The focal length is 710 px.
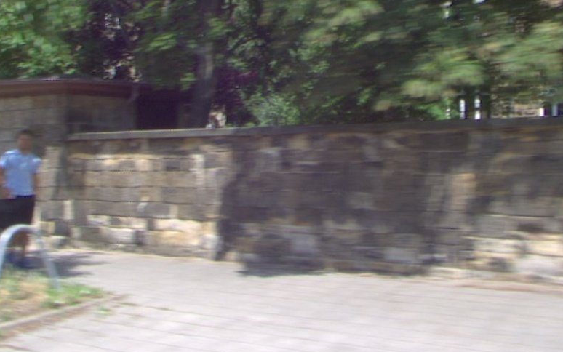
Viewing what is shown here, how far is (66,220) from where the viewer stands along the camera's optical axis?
11.1m

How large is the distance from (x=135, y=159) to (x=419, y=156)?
4313 millimetres

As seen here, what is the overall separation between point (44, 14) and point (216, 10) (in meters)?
5.50

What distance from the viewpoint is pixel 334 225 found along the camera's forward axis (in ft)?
28.9

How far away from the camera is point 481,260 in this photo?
314 inches

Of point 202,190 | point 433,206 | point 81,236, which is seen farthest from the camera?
point 81,236

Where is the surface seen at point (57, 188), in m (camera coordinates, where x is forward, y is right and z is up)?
(11.18, -3.55, -0.18)

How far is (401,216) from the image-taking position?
838cm

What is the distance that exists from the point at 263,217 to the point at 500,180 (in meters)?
3.05

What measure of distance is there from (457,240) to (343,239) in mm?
1421

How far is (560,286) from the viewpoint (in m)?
7.57

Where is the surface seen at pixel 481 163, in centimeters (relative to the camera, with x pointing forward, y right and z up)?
(793, 219, 13)

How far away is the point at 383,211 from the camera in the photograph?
849 centimetres

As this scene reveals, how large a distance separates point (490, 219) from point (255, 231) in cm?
306

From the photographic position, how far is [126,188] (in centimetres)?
1051

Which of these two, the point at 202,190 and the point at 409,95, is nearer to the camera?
the point at 409,95

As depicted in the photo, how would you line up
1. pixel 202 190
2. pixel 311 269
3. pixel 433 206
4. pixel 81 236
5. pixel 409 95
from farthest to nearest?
pixel 81 236, pixel 202 190, pixel 311 269, pixel 433 206, pixel 409 95

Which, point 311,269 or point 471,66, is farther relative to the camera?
point 311,269

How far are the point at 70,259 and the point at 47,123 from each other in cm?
236

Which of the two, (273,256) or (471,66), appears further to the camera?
(273,256)

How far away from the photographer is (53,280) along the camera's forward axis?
287 inches

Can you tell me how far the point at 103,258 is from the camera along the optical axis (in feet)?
33.2

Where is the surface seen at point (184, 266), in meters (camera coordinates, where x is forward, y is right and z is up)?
(9.35, -1.28, -1.14)
